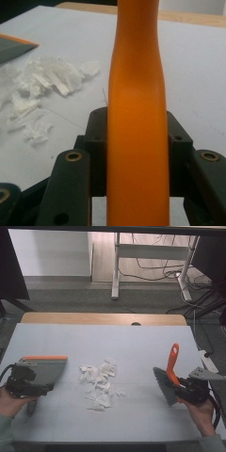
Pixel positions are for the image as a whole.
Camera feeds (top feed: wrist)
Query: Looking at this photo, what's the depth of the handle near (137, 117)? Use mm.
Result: 75 mm.
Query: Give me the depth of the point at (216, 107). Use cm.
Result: 23.4 cm.
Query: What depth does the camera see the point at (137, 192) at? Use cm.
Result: 6.8 cm.
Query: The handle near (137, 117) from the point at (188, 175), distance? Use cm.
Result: 2.8 cm.
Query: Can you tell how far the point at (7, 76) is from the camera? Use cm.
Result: 33.0 cm.
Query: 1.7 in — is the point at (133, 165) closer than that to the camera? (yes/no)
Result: No.
